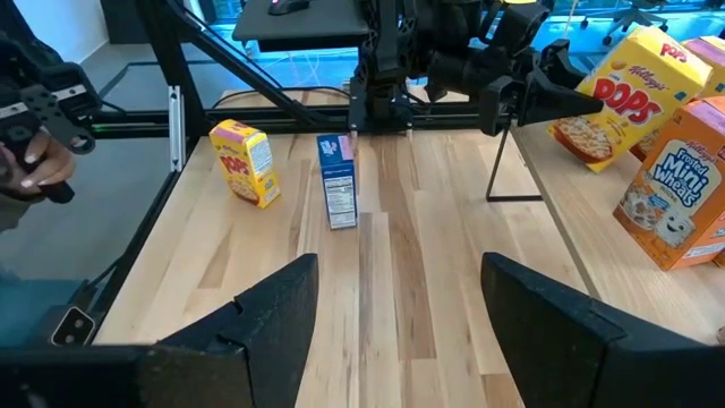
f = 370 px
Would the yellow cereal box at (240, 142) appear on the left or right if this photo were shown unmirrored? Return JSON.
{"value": "left"}
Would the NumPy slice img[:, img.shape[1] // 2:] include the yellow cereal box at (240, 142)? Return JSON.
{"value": "no"}
